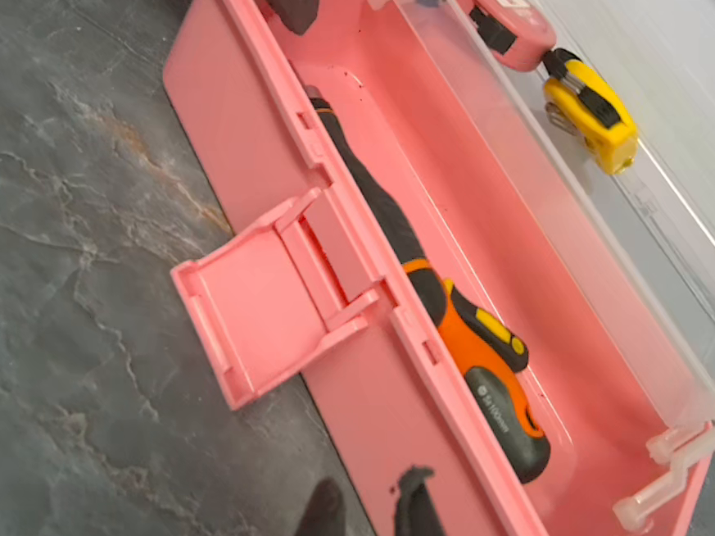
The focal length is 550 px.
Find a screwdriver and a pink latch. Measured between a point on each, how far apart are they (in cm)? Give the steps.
Screwdriver: pixel (487, 352), depth: about 24.0 cm
Pink latch: pixel (280, 294), depth: about 19.1 cm
Offset across the image: about 8.9 cm
Depth offset = 24.0 - 19.1 = 4.9 cm
Straight-line distance = sqrt(offset across the image^2 + depth offset^2) = sqrt(8.9^2 + 4.9^2) = 10.2 cm
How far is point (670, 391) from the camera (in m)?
0.225
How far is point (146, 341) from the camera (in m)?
0.191
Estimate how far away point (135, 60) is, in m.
0.261
